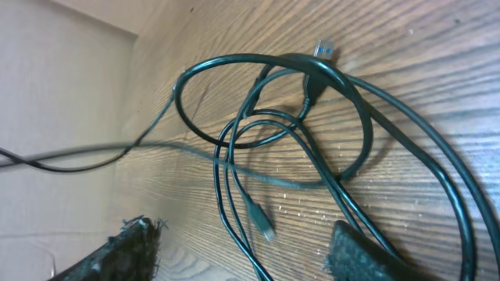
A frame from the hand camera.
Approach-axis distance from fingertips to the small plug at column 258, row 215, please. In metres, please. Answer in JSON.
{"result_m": 0.101}
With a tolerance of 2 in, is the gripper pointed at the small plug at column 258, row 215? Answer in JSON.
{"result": false}
